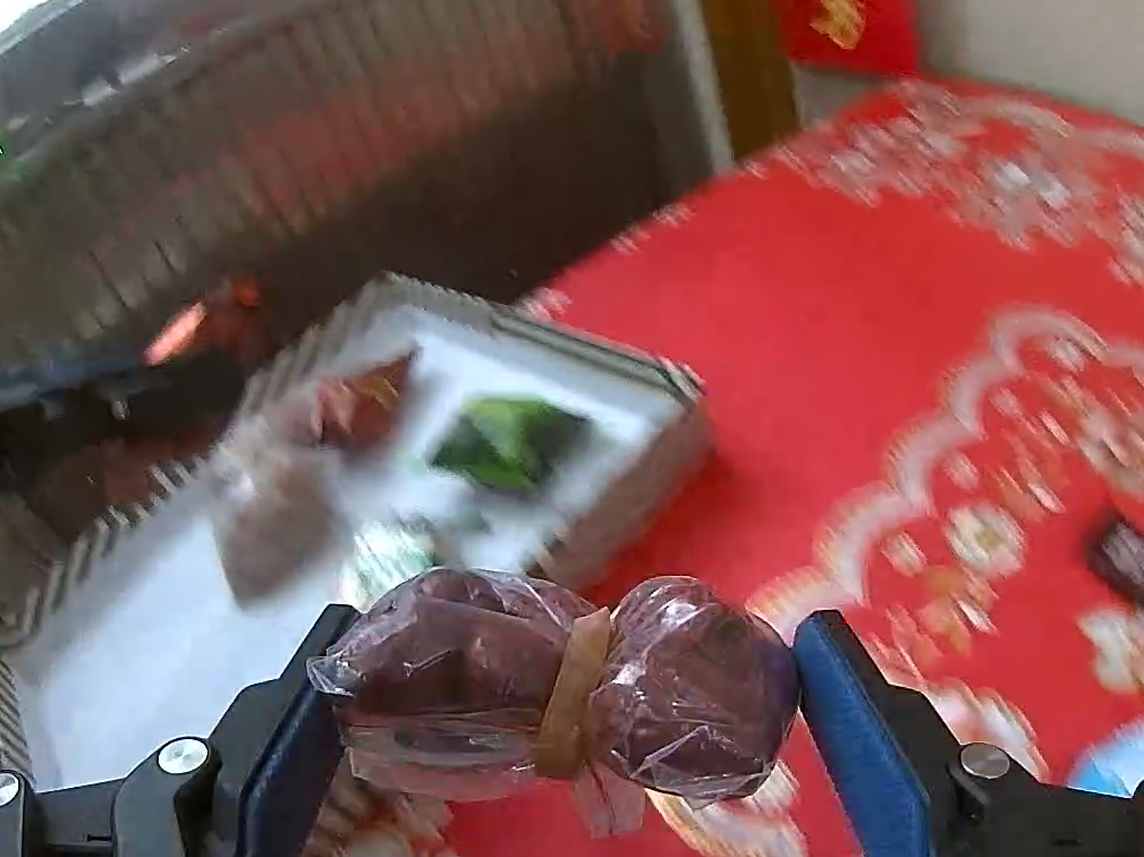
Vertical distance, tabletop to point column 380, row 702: 0.125 meters
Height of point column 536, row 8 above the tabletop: 0.116 meters
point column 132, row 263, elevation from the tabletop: 0.097 meters
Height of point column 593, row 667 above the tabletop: 0.114 meters
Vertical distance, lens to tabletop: 0.204 meters
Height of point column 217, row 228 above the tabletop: 0.080 meters
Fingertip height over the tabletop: 0.090 meters
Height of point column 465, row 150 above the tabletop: 0.027 meters
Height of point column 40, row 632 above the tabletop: 0.016 meters
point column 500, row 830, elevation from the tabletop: 0.000 meters
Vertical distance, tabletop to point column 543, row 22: 0.102 meters
